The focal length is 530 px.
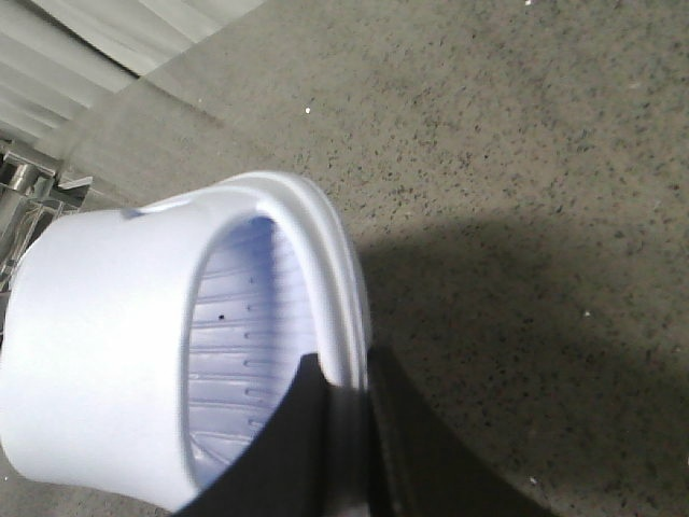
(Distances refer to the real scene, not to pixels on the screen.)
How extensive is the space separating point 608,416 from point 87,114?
3.800ft

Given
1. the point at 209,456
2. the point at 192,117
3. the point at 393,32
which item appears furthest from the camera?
the point at 192,117

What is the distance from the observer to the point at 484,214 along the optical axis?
0.25 meters

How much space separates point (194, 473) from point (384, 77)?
300 millimetres

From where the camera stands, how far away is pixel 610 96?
0.23 metres

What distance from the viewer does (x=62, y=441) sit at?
129 millimetres

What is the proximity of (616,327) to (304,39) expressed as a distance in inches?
15.19

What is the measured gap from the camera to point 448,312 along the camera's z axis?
0.24 meters

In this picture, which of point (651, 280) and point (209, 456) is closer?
point (209, 456)

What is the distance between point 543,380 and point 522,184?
90 millimetres

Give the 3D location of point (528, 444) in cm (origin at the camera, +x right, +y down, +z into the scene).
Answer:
(6.6, 7.2, 19.4)

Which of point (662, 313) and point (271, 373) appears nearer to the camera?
point (271, 373)

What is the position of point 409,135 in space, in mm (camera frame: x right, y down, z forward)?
(36, -67, 316)

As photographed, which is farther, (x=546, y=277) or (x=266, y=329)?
(x=546, y=277)

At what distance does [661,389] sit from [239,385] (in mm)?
134

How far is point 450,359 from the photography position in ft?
0.76

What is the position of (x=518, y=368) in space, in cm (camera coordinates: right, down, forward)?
(6.7, 4.8, 20.9)

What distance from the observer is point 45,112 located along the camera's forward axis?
46.78 inches

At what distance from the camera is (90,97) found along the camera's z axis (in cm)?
103.4

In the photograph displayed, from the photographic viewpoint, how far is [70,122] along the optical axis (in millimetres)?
1200

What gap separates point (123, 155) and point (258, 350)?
2.332 ft

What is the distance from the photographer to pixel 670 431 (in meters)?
0.17

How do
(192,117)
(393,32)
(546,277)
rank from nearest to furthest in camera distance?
(546,277), (393,32), (192,117)
